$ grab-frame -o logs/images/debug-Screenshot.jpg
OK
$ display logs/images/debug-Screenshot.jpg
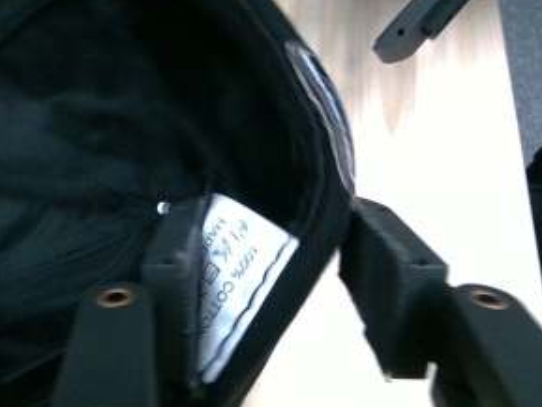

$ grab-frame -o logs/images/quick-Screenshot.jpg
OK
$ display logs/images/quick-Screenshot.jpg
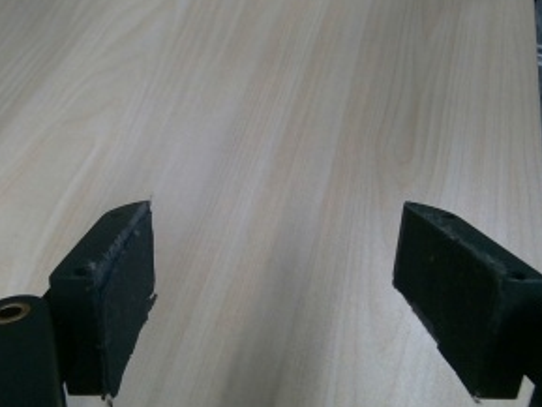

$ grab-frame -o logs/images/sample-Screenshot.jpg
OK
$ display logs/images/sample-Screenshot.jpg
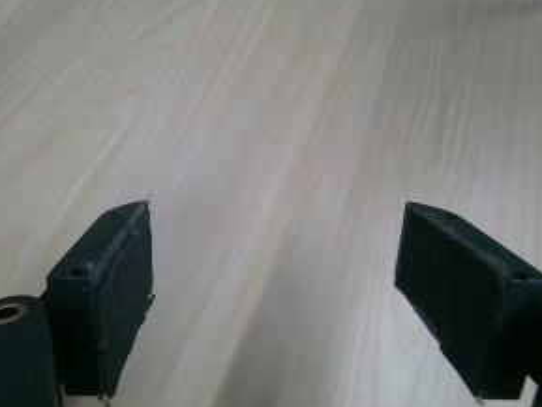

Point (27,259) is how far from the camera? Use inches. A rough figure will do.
Approx. 7 inches
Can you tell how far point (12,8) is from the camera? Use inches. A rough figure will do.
Approx. 10 inches
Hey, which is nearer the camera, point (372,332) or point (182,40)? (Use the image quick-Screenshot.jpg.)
Point (372,332)
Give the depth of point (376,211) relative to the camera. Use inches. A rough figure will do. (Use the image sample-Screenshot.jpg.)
Approx. 8 inches
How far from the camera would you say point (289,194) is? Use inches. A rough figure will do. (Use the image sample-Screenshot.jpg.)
Approx. 8 inches
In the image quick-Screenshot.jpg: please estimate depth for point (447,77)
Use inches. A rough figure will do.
Approx. 10 inches
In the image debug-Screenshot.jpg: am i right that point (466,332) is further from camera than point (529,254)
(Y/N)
N
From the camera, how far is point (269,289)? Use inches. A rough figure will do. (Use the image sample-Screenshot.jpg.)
Approx. 7 inches
